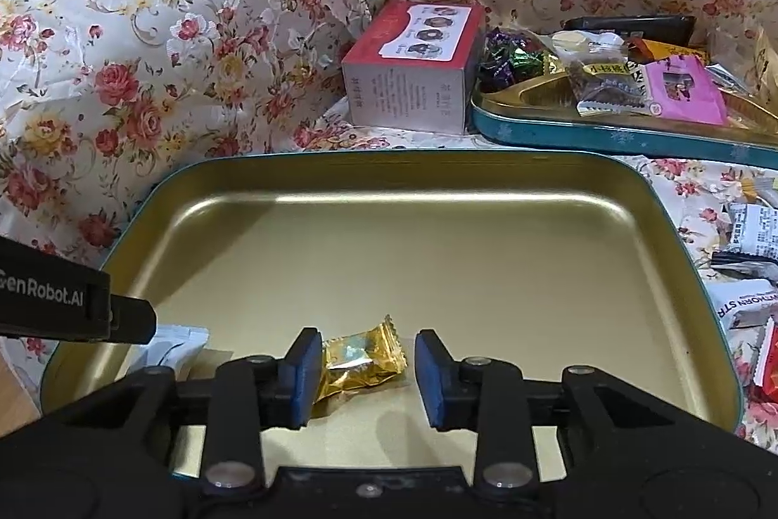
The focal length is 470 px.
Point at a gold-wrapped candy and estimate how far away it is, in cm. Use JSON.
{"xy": [354, 362], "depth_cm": 19.6}
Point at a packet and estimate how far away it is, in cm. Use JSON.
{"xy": [176, 347], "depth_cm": 20.9}
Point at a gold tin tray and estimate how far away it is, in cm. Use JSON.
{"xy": [424, 252], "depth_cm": 26.8}
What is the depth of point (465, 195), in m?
0.299
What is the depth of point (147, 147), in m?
0.274
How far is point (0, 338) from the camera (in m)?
0.206
